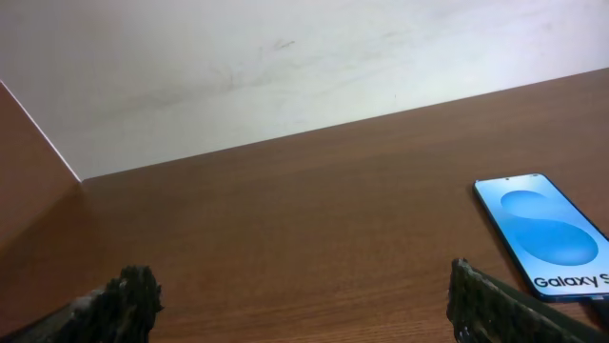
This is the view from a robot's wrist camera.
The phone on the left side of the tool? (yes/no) no
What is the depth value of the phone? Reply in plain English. About 26.9 centimeters from the camera.
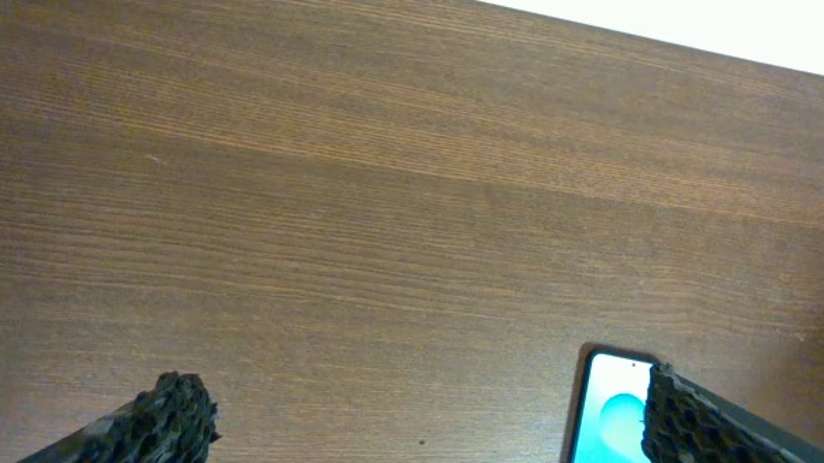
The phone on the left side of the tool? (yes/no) no
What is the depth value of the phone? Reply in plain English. About 35.7 centimeters from the camera.
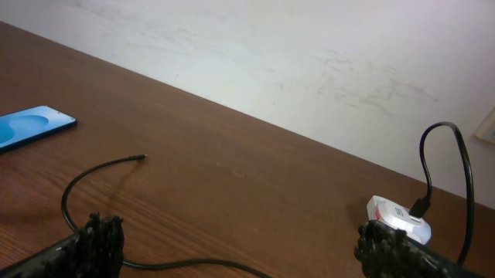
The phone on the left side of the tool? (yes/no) yes
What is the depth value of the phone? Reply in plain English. About 36.9 centimeters from the camera.
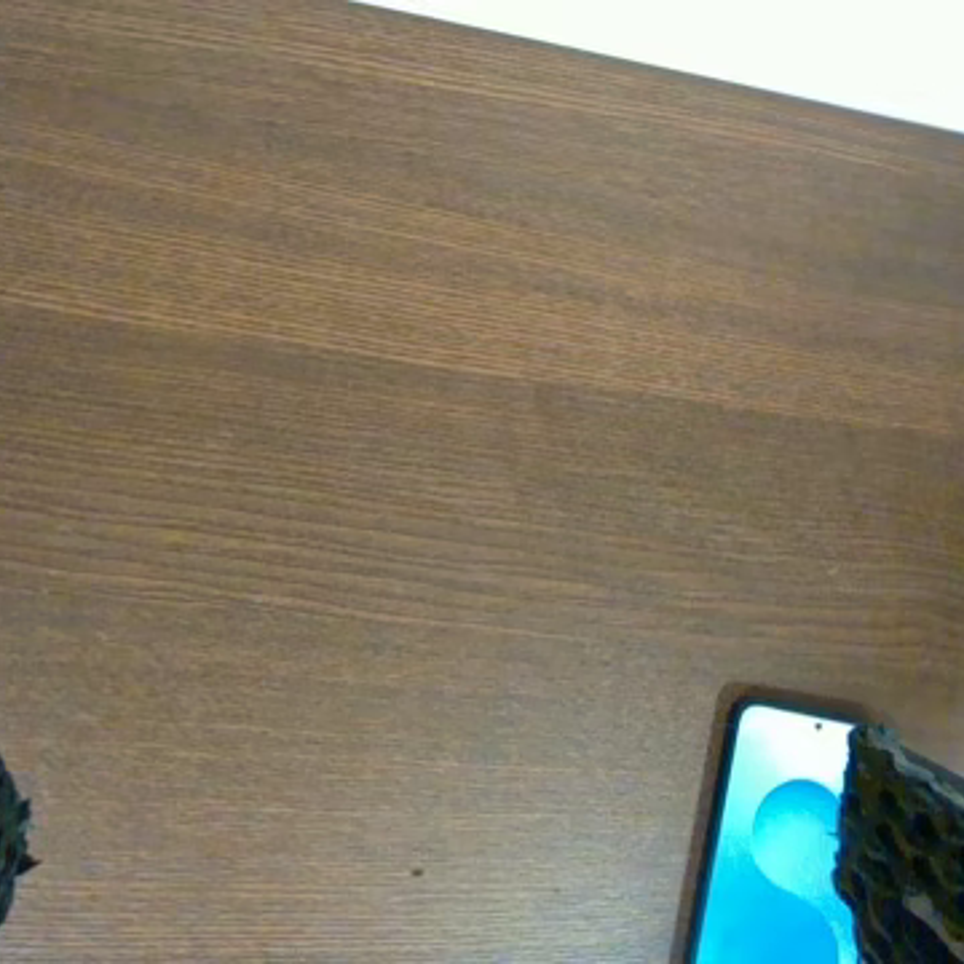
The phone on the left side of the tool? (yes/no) no
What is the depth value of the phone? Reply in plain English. About 35.5 centimeters from the camera.
